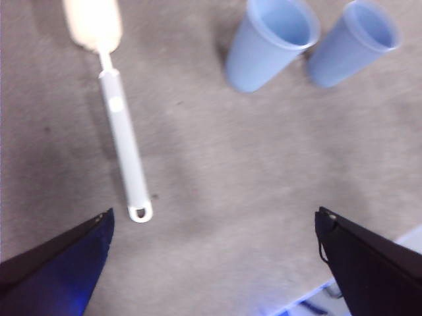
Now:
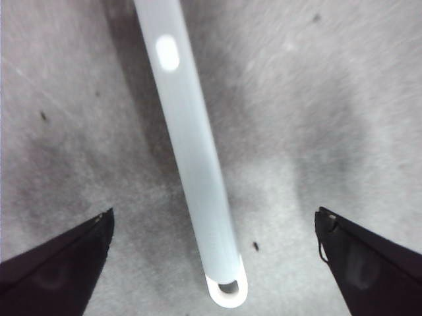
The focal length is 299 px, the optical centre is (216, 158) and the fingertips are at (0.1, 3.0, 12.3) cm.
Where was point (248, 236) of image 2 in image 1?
[152, 191]
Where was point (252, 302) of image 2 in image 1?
[153, 224]
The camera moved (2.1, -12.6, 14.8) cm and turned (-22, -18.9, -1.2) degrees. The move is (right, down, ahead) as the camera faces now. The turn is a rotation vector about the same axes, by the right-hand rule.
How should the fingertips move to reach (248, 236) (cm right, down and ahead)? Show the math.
Match in image 1: (152, 191)
Lens distortion: small
Without the rotation = (152, 191) rotated by (22, 18.9, 1.2) degrees = (253, 73)
Parallax in y = 73 - 236 = -163 px
Pixels from centre = 73 - 158 = -85 px
Depth = (focal length × move down - pixels from centre × move ahead) / parallax = (299 × (-12.6) - (-85) × 14.8) / (-163) = (-3767.4 - (-1258)) / (-163) = -2509.4 / (-163) = 15.4 cm
Right of the camera = (x - centre x) × depth / focal length = (248 - 216) × 15.4 / 299 = 1.6 cm
Down from the camera = (y - centre y) × depth / focal length = (236 - 158) × 15.4 / 299 = 4.0 cm
Offset = (right, down, depth) - fingertips = (1.6, 4.0, 15.4) - (0.1, 3.0, 12.3) = (1.5, 1.0, 3.1) cm
Between the fingers? no
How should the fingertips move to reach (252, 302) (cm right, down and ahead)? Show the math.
Match in image 1: (153, 224)
Lens distortion: small
Without the rotation = (153, 224) rotated by (22, 18.9, 1.2) degrees = (254, 106)
Parallax in y = 106 - 302 = -196 px
Pixels from centre = 106 - 158 = -52 px
Depth = (focal length × move down - pixels from centre × move ahead) / parallax = (299 × (-12.6) - (-52) × 14.8) / (-196) = (-3767.4 - (-769.6)) / (-196) = -2997.8 / (-196) = 15.3 cm
Right of the camera = (x - centre x) × depth / focal length = (252 - 216) × 15.3 / 299 = 1.8 cm
Down from the camera = (y - centre y) × depth / focal length = (302 - 158) × 15.3 / 299 = 7.4 cm
Offset = (right, down, depth) - fingertips = (1.8, 7.4, 15.3) - (0.1, 3.0, 12.3) = (1.7, 4.4, 3.0) cm
Between the fingers? no
